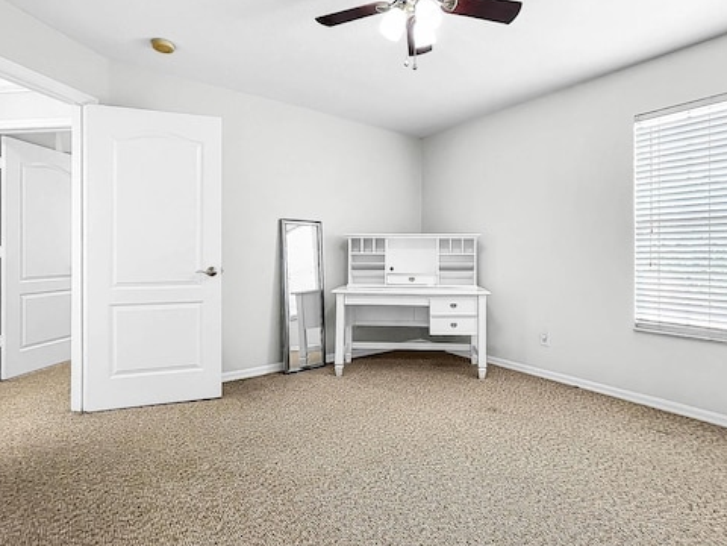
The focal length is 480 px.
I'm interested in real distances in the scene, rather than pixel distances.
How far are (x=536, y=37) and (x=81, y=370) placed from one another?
3.72 metres

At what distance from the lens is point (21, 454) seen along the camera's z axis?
111 inches

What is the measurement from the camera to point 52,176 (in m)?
4.86

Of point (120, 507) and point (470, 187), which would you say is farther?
point (470, 187)

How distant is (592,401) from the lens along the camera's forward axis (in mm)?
3435

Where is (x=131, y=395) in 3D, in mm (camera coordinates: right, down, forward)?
(-1593, 836, 3565)

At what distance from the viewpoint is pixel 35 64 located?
2.99 meters

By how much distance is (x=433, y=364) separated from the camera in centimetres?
473

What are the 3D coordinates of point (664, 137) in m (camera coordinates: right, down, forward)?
(2.10, -0.95, 3.15)

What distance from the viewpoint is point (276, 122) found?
443cm

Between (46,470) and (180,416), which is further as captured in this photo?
(180,416)

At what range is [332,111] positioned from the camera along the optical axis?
464 centimetres

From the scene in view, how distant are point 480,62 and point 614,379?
2542 mm

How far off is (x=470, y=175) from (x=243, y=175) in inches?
86.6

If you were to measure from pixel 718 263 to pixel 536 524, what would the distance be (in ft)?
6.93

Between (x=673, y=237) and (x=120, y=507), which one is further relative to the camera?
(x=673, y=237)

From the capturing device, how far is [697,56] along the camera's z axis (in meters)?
2.87

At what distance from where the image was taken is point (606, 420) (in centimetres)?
304

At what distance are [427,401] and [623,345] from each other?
1.51 metres

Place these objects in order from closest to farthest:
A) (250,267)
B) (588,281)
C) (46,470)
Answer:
1. (46,470)
2. (588,281)
3. (250,267)

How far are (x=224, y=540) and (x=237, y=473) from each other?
0.56 meters

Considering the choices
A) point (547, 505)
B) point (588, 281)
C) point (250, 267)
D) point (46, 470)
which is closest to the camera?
point (547, 505)

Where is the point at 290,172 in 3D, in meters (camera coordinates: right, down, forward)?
(-0.67, -0.95, 4.56)
